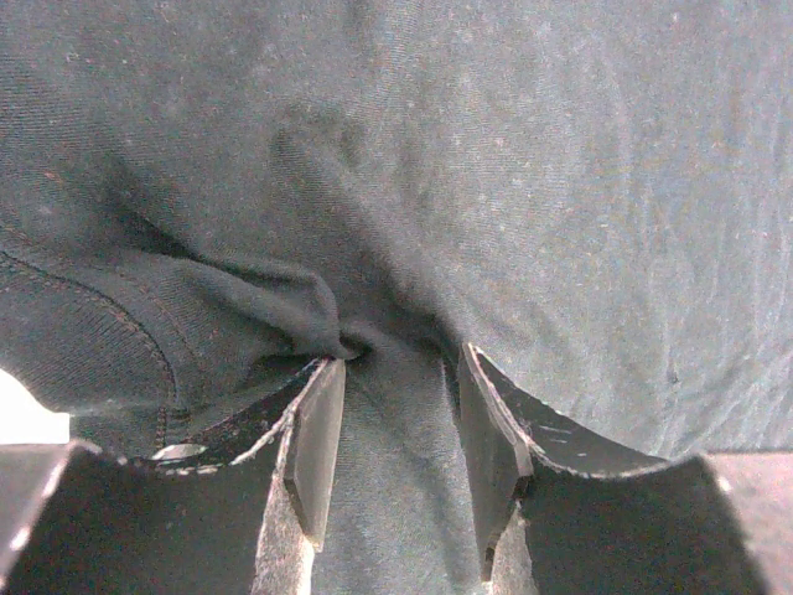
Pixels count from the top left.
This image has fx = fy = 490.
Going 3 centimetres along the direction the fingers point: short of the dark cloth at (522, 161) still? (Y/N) Y.
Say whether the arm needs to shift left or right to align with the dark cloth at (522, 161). right
